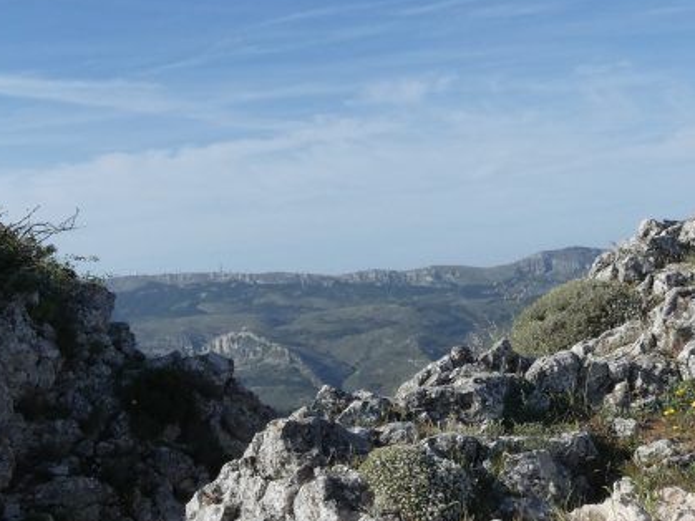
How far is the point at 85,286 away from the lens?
78.3 ft

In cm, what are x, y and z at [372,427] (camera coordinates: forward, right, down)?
(1502, 33, 254)

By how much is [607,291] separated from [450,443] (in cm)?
1106

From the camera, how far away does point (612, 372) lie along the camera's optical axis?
15.5m

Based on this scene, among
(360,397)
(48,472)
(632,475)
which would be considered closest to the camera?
(632,475)

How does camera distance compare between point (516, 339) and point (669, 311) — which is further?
point (516, 339)

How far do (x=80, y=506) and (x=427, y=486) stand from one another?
35.4 feet

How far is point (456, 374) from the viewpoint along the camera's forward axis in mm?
17305

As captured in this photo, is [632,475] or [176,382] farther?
[176,382]

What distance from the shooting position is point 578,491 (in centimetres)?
1228

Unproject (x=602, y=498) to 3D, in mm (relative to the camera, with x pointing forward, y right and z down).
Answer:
(12359, 3072, 2880)

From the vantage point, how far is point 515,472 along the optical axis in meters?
12.0

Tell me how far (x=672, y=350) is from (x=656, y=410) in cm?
185

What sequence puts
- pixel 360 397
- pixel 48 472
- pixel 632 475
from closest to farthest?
1. pixel 632 475
2. pixel 360 397
3. pixel 48 472

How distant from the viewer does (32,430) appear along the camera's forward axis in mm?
20549

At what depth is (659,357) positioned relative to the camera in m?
15.7

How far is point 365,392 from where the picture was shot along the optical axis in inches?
689

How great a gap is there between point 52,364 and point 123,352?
248 cm

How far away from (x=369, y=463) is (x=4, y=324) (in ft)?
39.7

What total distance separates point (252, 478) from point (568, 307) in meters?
10.9

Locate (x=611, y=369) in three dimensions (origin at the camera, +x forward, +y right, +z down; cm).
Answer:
(1552, 404, 165)

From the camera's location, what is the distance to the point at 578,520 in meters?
11.0

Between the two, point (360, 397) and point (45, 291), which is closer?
point (360, 397)
